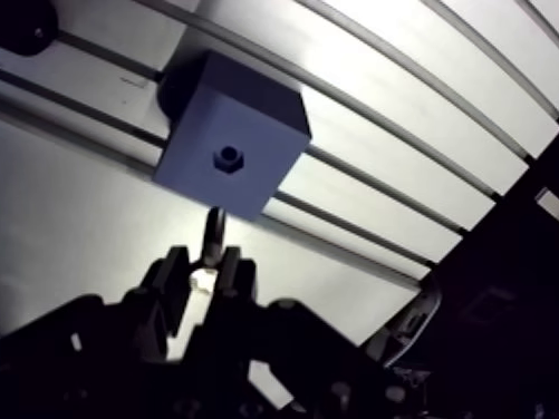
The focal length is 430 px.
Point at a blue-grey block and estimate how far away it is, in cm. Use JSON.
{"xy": [235, 113], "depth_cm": 23.8}
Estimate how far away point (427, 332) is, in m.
2.133
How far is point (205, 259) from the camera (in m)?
0.176
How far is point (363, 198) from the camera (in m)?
0.369
